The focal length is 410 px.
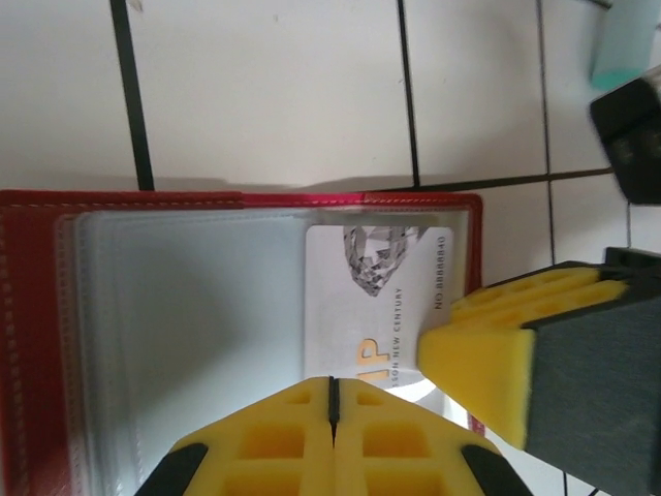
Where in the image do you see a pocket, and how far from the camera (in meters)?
[377,295], 0.130 meters

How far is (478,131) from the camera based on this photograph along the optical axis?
0.18 meters

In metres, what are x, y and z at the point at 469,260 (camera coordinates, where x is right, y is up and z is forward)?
(0.056, -0.004, 0.161)

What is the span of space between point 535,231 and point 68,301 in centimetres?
20.5

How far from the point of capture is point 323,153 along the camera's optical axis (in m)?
0.14

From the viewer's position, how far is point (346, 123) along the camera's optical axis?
14.1 cm

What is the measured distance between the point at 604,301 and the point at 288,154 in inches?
4.02

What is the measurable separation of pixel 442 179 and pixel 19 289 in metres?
0.15

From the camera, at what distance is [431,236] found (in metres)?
0.14

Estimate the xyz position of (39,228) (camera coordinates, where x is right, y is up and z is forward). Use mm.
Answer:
(-62, 5, 87)

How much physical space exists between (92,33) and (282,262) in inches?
3.01

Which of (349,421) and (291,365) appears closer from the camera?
(349,421)

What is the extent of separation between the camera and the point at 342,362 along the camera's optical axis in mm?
128

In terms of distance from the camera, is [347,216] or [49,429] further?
[347,216]

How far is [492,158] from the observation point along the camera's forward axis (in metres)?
0.19

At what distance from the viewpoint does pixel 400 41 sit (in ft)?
0.51

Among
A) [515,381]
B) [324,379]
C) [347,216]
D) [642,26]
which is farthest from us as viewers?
[642,26]

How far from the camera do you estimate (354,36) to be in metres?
0.14
